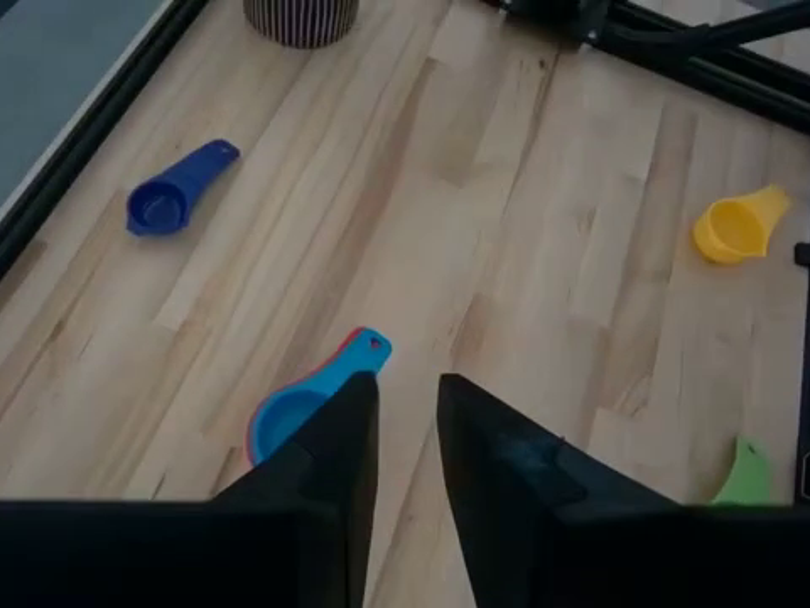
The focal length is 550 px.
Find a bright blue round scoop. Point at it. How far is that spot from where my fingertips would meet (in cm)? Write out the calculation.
Where the fingertips would meet: at (418, 405), depth ≈ 11.0 cm
Bright blue round scoop: at (287, 407), depth ≈ 40.9 cm
Forward = object depth − fingertip depth = 40.9 − 11.0 = 29.9 cm
Right of the fingertips ≈ -7.0 cm
Down from the fingertips ≈ 5.4 cm
Total distance = √(forward² + right² + down²) = √(29.9² + (-7.0)² + 5.4²) = 31.2 cm
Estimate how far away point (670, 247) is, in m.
0.571
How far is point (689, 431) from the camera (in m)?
0.501
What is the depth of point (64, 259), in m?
0.478
